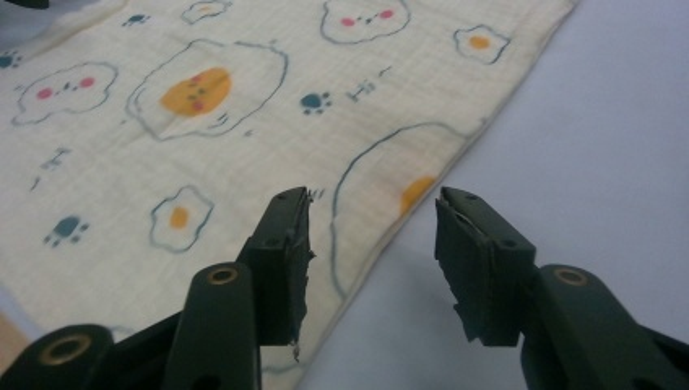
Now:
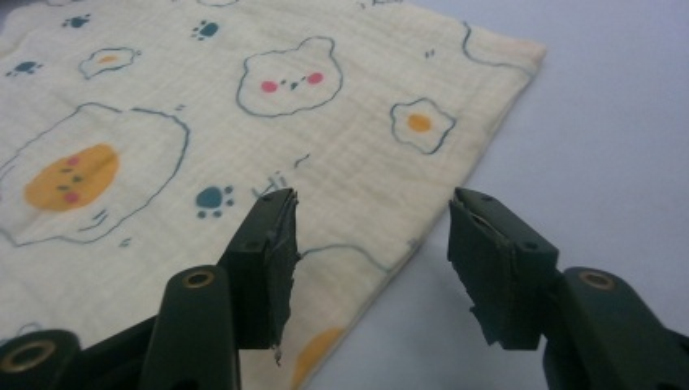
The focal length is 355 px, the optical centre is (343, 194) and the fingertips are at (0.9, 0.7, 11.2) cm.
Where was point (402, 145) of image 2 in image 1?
[466, 58]
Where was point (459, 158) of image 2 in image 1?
[516, 63]
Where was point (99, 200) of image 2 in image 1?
[220, 107]
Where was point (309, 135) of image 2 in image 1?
[388, 54]
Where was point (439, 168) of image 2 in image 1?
[500, 71]
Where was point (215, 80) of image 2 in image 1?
[300, 20]
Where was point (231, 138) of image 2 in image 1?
[322, 60]
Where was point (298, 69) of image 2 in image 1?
[370, 8]
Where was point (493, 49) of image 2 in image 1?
out of view
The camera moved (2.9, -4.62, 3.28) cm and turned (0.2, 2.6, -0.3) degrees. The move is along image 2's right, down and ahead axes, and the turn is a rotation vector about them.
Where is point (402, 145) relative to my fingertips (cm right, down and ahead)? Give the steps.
Match in image 1: (466, 58)
Lens distortion: small
With the camera's turn undone = (466, 58) rotated by (-0.2, -2.6, 0.3) degrees = (449, 62)
Shift in y = 62 - 145 = -83 px
Pixels from centre = 62 - 194 = -132 px
Depth = (focal length * move down - pixels from centre * move ahead) / shift = (355 * (-4.62) - (-132) * 3.28) / (-83) = (-1640.1 - (-432.96)) / (-83) = -1207.14 / (-83) = 14.5 cm
Right of the camera = (x - centre x) * depth / focal length = (402 - 343) * 14.5 / 355 = 2.4 cm
Down from the camera = (y - centre y) * depth / focal length = (145 - 194) * 14.5 / 355 = -2.0 cm
From the fingertips = (right, down, depth) - fingertips = (2.4, -2.0, 14.5) - (0.9, 0.7, 11.2) = (1.5, -2.7, 3.3) cm
Between the fingers? no
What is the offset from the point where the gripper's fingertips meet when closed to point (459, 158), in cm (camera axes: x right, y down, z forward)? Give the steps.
Match in image 1: (516, 63)
Lens distortion: small
With the camera's turn undone = (516, 63) rotated by (-0.2, -2.6, 0.3) degrees = (497, 68)
Shift in y = 68 - 158 = -90 px
Pixels from centre = 68 - 194 = -126 px
Depth = (focal length * move down - pixels from centre * move ahead) / shift = (355 * (-4.62) - (-126) * 3.28) / (-90) = (-1640.1 - (-413.28)) / (-90) = -1226.82 / (-90) = 13.6 cm
Right of the camera = (x - centre x) * depth / focal length = (459 - 343) * 13.6 / 355 = 4.4 cm
Down from the camera = (y - centre y) * depth / focal length = (158 - 194) * 13.6 / 355 = -1.4 cm
From the fingertips = (right, down, depth) - fingertips = (4.4, -1.4, 13.6) - (0.9, 0.7, 11.2) = (3.5, -2.1, 2.4) cm
Between the fingers? no
